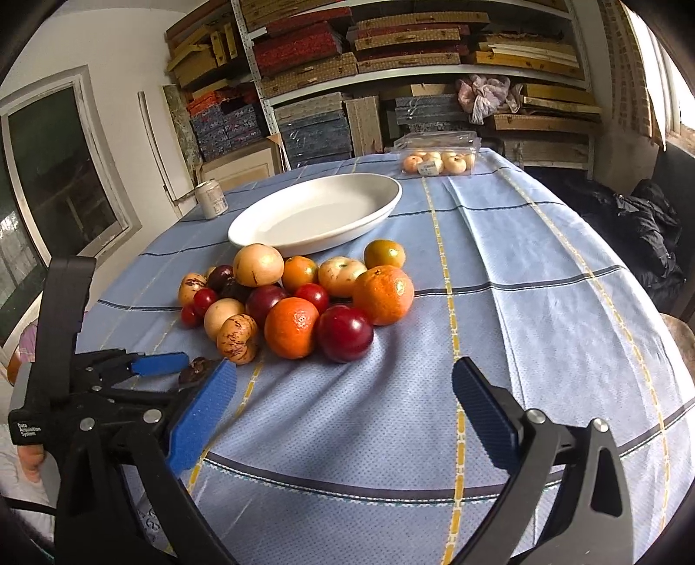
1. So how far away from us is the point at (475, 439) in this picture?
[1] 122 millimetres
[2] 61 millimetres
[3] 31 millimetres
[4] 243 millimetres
[1] 122 millimetres
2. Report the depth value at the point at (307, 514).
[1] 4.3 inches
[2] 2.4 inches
[1] 4.3 inches
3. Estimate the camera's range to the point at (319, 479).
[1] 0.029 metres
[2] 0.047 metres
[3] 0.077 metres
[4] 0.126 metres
[4] 0.126 metres
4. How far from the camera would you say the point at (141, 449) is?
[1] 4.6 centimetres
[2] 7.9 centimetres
[1] 4.6 centimetres
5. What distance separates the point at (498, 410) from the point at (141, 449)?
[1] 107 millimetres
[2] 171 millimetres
[1] 107 millimetres
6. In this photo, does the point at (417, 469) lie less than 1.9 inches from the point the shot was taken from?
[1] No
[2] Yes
[1] No
